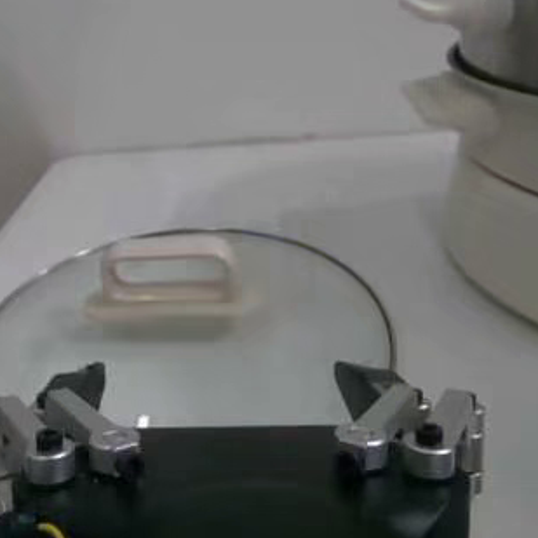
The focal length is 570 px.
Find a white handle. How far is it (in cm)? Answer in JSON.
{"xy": [474, 7], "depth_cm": 31.6}
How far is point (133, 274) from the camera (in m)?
0.388
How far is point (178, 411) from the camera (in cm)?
33.0
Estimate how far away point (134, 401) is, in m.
0.341
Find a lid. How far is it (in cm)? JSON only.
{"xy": [218, 316], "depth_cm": 40.2}
